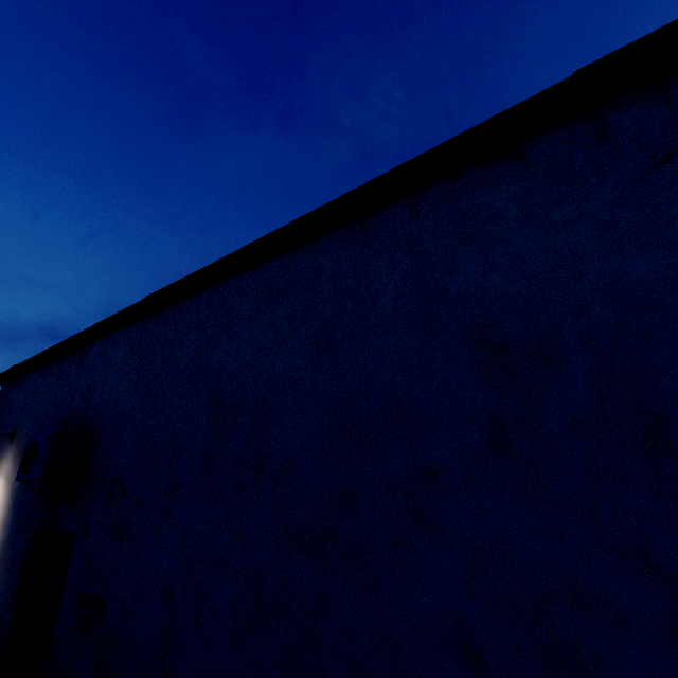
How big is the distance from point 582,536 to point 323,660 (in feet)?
5.46

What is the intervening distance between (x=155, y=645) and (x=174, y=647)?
0.25 metres

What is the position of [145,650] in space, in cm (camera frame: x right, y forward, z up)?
(-161, 283, -260)

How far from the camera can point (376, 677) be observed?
6.15ft

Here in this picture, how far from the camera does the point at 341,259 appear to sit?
3.00 m

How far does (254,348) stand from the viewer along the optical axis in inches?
128

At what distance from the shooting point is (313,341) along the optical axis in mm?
2881

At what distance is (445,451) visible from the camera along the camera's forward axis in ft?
6.70

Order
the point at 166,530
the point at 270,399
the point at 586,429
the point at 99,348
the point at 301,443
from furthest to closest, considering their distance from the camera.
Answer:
1. the point at 99,348
2. the point at 166,530
3. the point at 270,399
4. the point at 301,443
5. the point at 586,429

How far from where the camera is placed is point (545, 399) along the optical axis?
6.07 ft

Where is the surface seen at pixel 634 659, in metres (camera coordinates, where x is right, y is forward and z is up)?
(1.22, 1.40, -1.32)

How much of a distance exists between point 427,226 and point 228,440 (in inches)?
98.2

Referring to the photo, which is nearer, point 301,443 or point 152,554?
point 301,443

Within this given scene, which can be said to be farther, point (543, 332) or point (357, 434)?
point (357, 434)

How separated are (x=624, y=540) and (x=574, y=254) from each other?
4.86ft

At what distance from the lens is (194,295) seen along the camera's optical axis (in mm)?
4137

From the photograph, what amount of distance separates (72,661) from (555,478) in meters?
4.67

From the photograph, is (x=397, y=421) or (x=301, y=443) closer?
(x=397, y=421)

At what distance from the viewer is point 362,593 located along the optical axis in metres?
2.05

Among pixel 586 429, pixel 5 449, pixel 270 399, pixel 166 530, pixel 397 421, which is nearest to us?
pixel 586 429

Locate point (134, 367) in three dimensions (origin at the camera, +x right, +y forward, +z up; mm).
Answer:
(-2664, 4406, -365)

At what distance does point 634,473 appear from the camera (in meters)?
1.57

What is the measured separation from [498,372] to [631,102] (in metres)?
1.86
